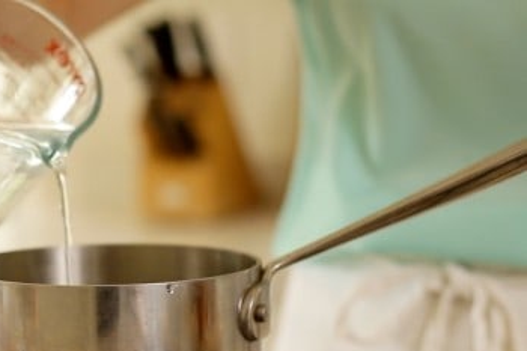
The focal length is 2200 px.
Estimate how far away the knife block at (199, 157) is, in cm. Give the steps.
Edges: (198, 78), (198, 219)
Physical size ≈ 18.1 cm
Apparent size = 219 - 78 = 141 px
Depth = focal length · physical size / apparent size = 2200 · 18.1 / 141 = 282.4 cm
